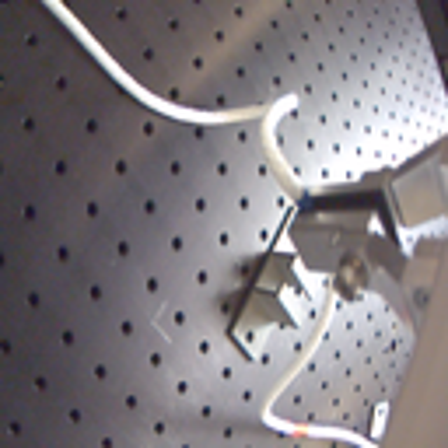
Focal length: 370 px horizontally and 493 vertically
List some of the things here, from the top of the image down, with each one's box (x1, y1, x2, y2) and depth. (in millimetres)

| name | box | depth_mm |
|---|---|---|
| white cable | [42, 0, 270, 126] | 178 |
| gray metal bracket | [231, 210, 301, 360] | 241 |

